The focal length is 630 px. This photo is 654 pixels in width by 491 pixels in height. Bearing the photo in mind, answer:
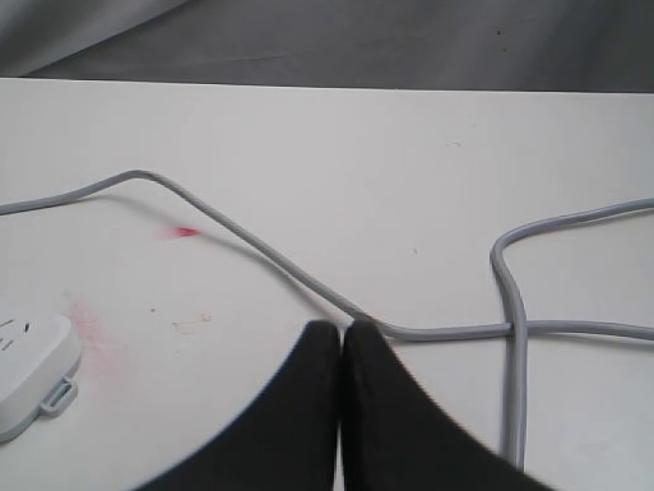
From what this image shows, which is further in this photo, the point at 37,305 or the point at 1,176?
the point at 1,176

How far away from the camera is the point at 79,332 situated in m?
0.38

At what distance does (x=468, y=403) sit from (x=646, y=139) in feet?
1.15

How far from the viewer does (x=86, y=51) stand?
1245mm

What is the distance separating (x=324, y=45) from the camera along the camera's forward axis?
4.044ft

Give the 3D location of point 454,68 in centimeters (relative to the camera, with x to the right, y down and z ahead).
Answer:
(25.4, -35.3, 123.9)

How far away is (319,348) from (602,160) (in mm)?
486

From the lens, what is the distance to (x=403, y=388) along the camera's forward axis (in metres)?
0.09

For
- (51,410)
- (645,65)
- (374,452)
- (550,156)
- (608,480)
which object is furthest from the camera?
(645,65)

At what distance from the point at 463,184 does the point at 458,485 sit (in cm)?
45.2

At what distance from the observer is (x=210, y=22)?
1.21 metres

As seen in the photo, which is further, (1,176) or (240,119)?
(240,119)

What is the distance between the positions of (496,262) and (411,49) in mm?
910

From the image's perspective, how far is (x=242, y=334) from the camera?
37.1 centimetres

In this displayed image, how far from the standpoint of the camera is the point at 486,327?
36.4cm

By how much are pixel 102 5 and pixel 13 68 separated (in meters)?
0.23

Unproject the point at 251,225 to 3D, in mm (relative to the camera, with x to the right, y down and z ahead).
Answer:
(-56, -15, 463)

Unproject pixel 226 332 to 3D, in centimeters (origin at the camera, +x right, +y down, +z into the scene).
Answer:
(-5.9, 5.1, 37.3)

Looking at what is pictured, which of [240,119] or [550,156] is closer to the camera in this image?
[550,156]

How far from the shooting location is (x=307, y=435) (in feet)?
0.25

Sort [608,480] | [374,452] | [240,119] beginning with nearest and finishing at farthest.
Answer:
[374,452]
[608,480]
[240,119]

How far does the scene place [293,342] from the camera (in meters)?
0.36

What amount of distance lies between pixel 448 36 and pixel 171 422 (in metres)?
1.06
